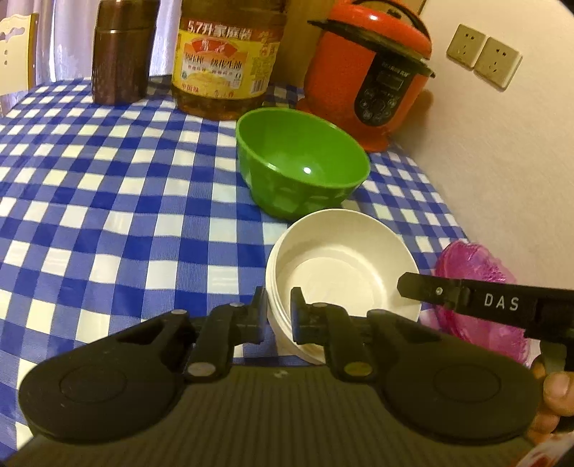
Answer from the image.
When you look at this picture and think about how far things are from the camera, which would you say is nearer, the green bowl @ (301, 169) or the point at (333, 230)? point at (333, 230)
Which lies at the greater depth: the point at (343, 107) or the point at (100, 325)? point at (343, 107)
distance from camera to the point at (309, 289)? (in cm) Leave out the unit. 19.8
